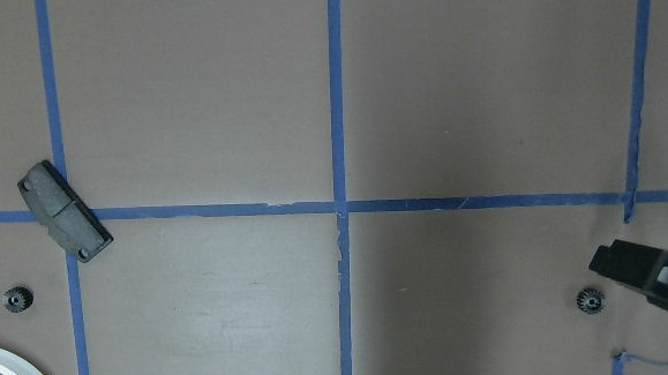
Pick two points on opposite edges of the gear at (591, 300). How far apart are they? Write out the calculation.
Real size ~ 2.4 cm
Edges: (577, 296), (604, 305)
Size in pixels = sqrt((604 - 577)**2 + (305 - 296)**2) = 28 px
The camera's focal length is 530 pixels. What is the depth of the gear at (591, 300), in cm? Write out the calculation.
Distance = focal length * real size / size in pixels = 530 * 2.4 / 28 = 45.4 cm
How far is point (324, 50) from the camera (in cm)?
43.7
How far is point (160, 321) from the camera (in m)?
0.48
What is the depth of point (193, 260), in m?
0.47
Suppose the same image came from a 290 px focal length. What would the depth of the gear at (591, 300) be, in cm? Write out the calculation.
Distance = focal length * real size / size in pixels = 290 * 2.4 / 28 = 24.9 cm
